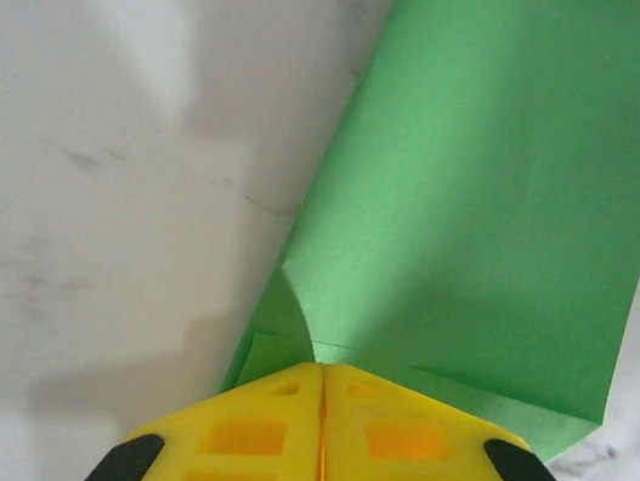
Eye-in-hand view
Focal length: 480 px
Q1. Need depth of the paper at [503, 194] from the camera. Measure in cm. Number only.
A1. 10.3

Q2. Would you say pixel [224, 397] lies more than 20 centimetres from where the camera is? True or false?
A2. false

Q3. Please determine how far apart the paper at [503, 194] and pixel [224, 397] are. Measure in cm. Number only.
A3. 7.1

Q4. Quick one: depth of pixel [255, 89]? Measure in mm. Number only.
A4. 78

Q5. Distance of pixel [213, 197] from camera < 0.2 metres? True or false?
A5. true

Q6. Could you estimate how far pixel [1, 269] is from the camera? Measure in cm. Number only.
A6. 6.8

